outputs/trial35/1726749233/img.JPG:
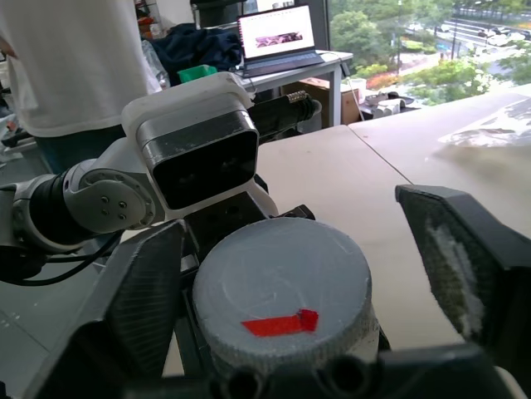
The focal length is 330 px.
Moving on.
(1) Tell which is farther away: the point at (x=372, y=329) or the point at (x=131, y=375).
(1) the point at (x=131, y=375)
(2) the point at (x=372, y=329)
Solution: (2) the point at (x=372, y=329)
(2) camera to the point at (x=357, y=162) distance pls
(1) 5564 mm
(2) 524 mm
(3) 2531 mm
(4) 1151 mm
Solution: (2) 524 mm
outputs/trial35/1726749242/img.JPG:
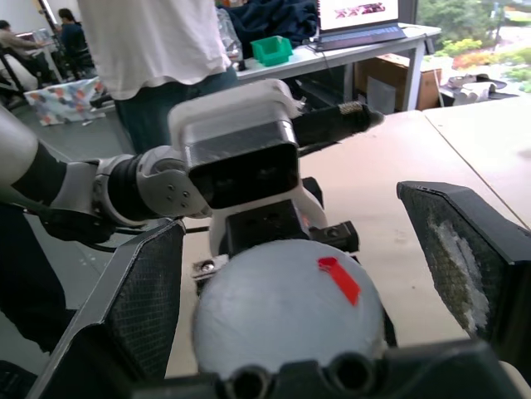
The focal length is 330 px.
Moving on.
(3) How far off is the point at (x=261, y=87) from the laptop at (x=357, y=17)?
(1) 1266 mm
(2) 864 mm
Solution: (1) 1266 mm
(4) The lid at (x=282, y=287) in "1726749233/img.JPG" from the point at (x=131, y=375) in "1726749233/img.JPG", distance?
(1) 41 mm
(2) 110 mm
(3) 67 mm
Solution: (1) 41 mm
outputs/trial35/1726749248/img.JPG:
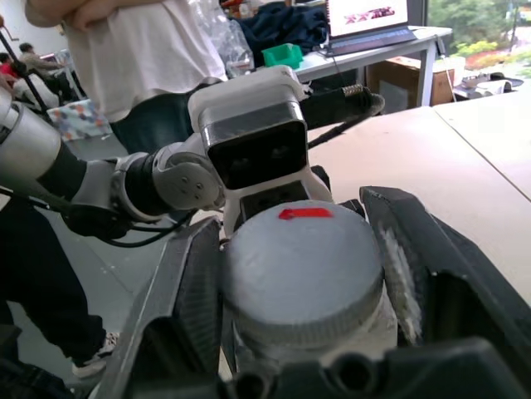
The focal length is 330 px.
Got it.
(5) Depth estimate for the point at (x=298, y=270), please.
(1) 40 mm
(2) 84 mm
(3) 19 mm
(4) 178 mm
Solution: (2) 84 mm
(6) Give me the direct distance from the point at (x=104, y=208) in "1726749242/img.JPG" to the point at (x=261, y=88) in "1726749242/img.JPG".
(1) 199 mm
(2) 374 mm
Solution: (1) 199 mm
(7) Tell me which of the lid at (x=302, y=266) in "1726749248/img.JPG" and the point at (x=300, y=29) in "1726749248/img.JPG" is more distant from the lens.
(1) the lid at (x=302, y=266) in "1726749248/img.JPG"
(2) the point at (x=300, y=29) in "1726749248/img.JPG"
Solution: (2) the point at (x=300, y=29) in "1726749248/img.JPG"
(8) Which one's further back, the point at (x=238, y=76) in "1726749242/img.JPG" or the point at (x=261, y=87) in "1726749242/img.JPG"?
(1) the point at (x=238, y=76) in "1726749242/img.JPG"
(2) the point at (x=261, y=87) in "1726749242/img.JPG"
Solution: (1) the point at (x=238, y=76) in "1726749242/img.JPG"
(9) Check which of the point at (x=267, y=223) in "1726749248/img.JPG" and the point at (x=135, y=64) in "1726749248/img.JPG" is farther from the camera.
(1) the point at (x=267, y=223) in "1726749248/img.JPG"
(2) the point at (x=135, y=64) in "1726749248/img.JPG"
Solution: (2) the point at (x=135, y=64) in "1726749248/img.JPG"
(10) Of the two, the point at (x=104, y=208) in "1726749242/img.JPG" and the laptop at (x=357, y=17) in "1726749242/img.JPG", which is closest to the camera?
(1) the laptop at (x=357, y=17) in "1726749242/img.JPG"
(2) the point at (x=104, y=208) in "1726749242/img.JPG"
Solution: (2) the point at (x=104, y=208) in "1726749242/img.JPG"
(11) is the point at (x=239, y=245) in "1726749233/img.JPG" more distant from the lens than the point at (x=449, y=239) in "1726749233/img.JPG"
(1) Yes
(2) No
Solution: (1) Yes
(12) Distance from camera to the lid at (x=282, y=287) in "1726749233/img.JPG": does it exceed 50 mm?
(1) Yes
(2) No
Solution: (1) Yes
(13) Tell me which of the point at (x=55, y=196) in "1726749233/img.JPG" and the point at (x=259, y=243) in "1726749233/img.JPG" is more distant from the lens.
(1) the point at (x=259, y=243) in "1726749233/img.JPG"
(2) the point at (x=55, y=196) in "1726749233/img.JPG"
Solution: (2) the point at (x=55, y=196) in "1726749233/img.JPG"
